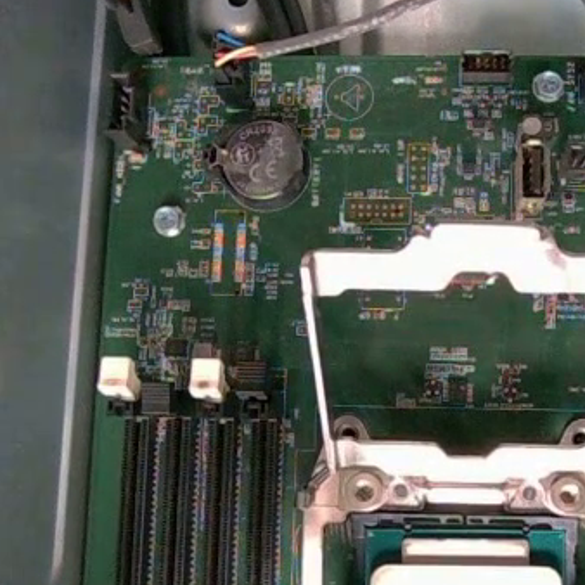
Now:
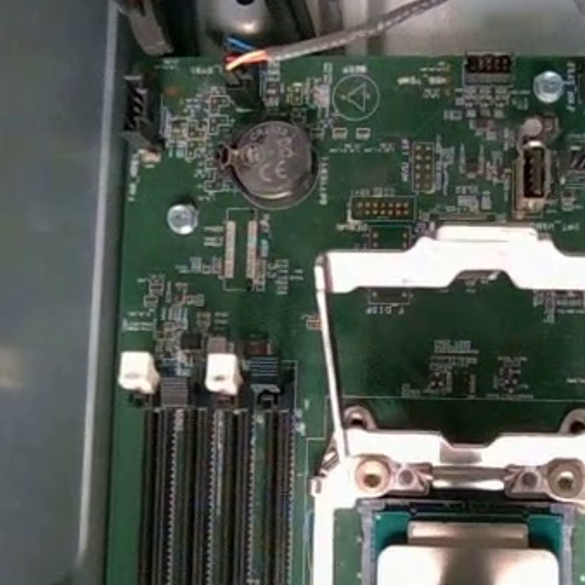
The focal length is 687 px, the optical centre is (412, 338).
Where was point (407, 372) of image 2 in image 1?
[401, 381]
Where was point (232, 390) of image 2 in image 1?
[217, 397]
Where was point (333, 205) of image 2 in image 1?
[325, 206]
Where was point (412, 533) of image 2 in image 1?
[407, 551]
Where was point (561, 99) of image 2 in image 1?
[561, 99]
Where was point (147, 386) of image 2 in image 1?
[128, 393]
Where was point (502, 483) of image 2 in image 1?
[502, 497]
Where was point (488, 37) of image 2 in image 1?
[486, 36]
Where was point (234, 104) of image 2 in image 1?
[224, 104]
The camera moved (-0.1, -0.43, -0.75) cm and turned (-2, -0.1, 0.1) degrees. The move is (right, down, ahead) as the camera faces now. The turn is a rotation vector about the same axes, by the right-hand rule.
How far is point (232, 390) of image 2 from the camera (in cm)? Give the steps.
Match in image 1: (217, 397)
Lens distortion: small
Without the rotation = (217, 397) rotated by (2, 0.1, -0.1) degrees = (219, 373)
Disparity in y = 373 - 390 = -17 px
Pixels from centre = 373 - 338 = 35 px
Depth = (focal length × move down - pixels from centre × move ahead) / disparity = (687 × (-0.43) - 35 × (-0.75)) / (-17) = (-295.41 - (-26.25)) / (-17) = -269.16 / (-17) = 15.8 cm
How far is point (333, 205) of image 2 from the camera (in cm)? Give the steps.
Match in image 1: (325, 206)
Lens distortion: small
Without the rotation = (325, 206) rotated by (2, 0.1, -0.1) degrees = (325, 181)
Disparity in y = 181 - 205 = -24 px
Pixels from centre = 181 - 338 = -157 px
Depth = (focal length × move down - pixels from centre × move ahead) / disparity = (687 × (-0.43) - (-157) × (-0.75)) / (-24) = (-295.41 - 117.75) / (-24) = -413.16 / (-24) = 17.2 cm
